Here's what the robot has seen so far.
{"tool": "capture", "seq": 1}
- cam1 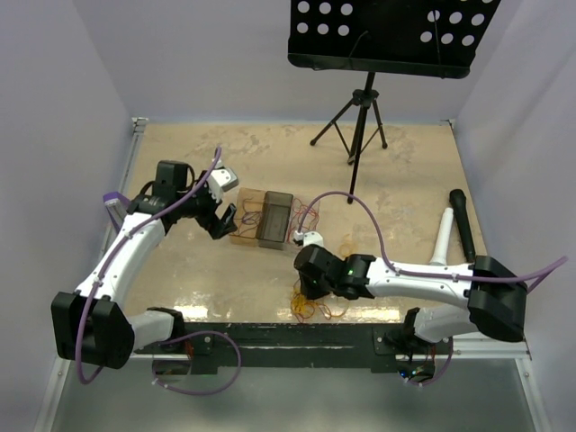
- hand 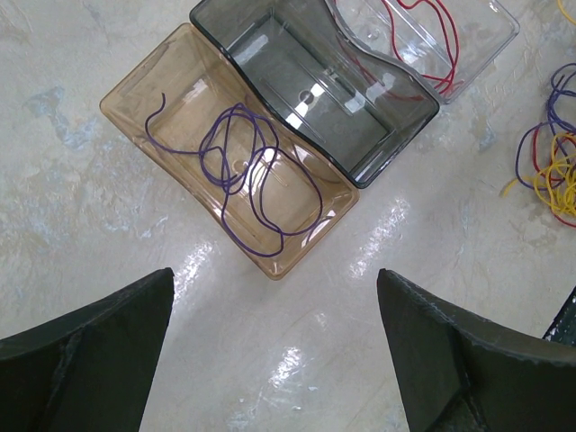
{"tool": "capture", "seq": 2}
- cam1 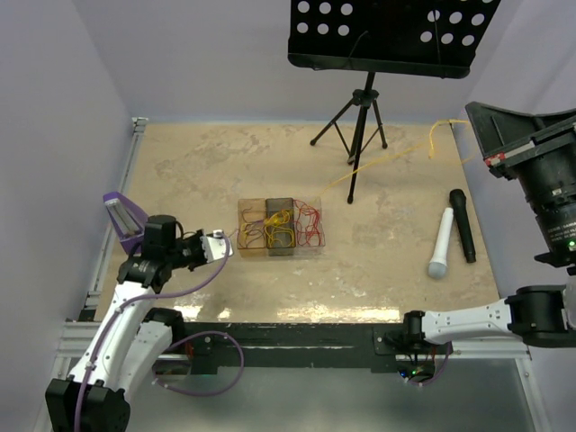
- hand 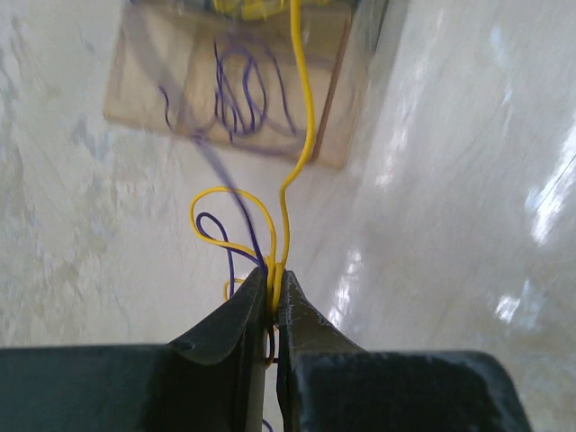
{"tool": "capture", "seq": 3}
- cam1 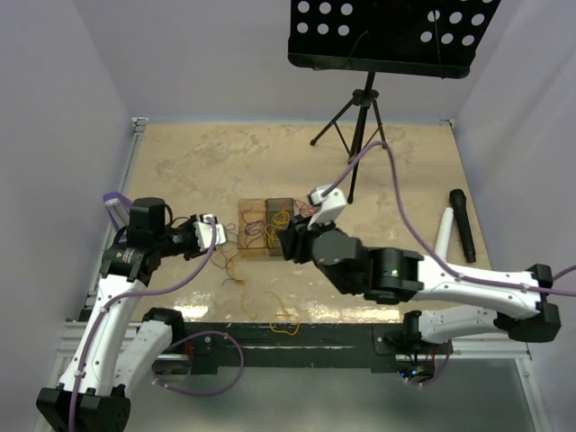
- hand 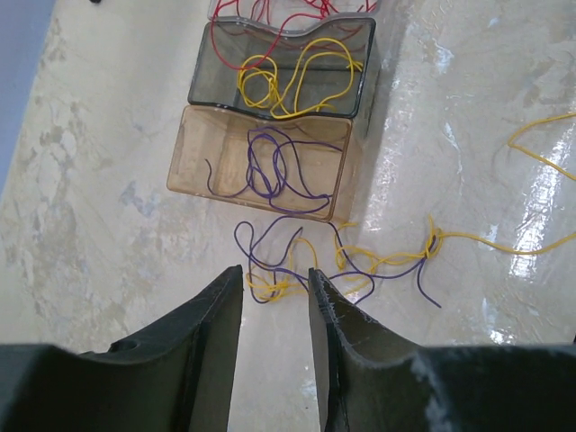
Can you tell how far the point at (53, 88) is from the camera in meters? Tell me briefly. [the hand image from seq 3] About 0.499 metres.
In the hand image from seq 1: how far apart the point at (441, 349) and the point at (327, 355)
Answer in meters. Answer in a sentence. It comes to 0.220 metres.
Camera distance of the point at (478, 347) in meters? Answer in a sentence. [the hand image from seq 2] It's roughly 0.208 metres from the lens.
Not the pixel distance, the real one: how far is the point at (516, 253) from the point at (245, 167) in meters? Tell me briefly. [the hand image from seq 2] ~0.189 metres
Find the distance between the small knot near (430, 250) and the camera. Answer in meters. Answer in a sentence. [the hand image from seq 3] The camera is 0.294 metres from the small knot near (430, 250).
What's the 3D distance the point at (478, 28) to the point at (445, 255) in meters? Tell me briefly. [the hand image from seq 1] 0.200 metres
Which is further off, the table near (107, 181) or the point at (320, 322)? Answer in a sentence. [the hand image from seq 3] I'd go with the table near (107, 181).
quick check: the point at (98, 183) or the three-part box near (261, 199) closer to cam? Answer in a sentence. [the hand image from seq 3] The three-part box near (261, 199) sits closer.
